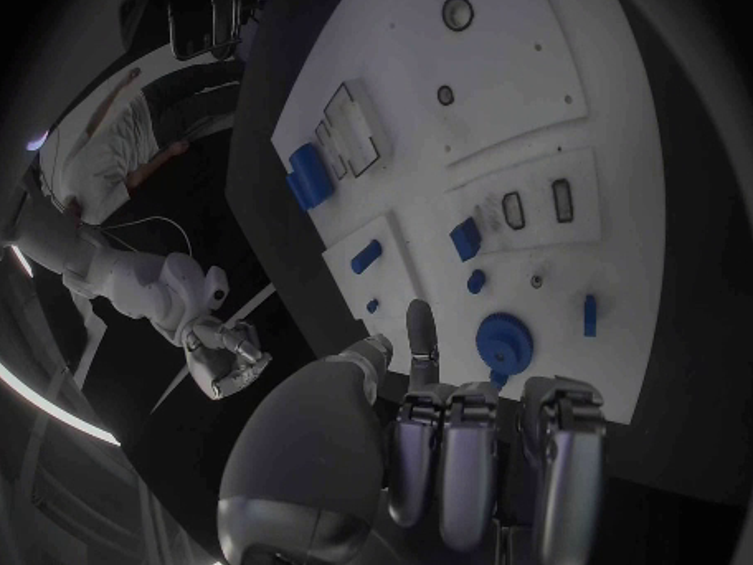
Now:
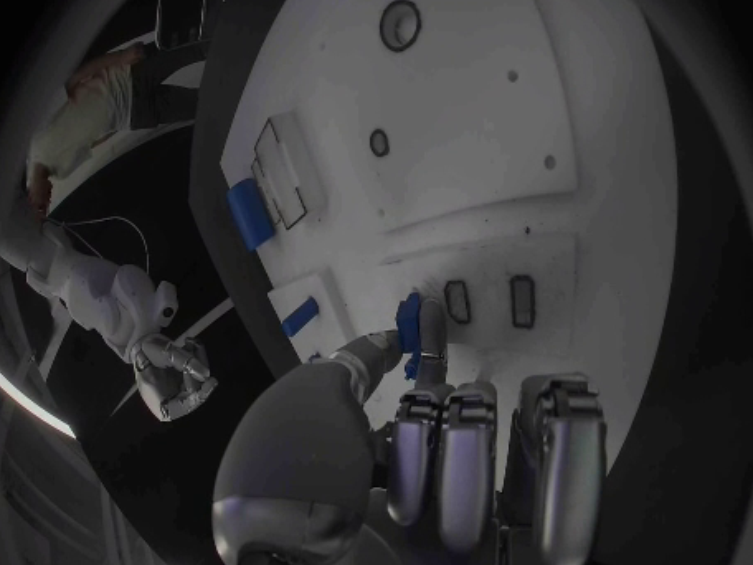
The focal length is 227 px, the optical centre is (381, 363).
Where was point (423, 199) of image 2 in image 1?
[482, 133]
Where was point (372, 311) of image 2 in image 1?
[432, 242]
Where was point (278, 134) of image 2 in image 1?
[352, 95]
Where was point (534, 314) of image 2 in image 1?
[572, 209]
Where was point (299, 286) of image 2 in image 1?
[361, 234]
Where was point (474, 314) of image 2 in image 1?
[527, 218]
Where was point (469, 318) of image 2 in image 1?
[523, 222]
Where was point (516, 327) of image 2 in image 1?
[560, 223]
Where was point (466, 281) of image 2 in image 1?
[519, 192]
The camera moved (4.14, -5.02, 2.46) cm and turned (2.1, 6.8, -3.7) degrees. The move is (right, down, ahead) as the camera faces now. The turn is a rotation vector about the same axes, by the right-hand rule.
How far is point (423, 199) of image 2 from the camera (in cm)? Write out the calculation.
Match in image 1: (482, 133)
Lens distortion: too large to triangulate
Estimated depth ≈ 10.4 cm
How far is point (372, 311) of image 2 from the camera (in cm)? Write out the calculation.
Match in image 1: (432, 242)
Lens distortion: too large to triangulate
Estimated depth ≈ 19.4 cm
